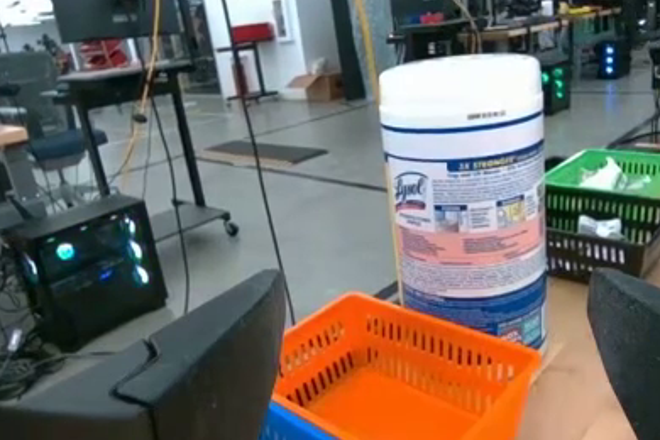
If the gripper were moved 0.1 meters forward, would its fingertips pass beyond the orange bin at column 410, row 383? Answer: no
In the photo, which way is away from the orange bin at column 410, row 383 for the gripper, vertically speaking? Answer: up
